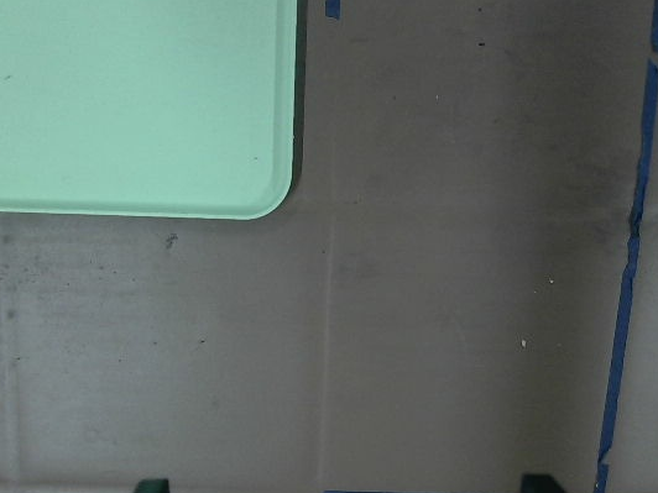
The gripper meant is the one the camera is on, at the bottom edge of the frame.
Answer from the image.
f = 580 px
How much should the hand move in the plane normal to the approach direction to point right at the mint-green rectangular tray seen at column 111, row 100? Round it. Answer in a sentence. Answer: In the gripper's own frame, pointing the fingers straight at the mint-green rectangular tray seen at column 111, row 100 calls for a shift of 15 cm left and 16 cm up.
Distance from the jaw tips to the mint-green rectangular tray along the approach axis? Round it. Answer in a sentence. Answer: In the gripper's forward direction, the gap from the tips to the mint-green rectangular tray measures 28 cm.
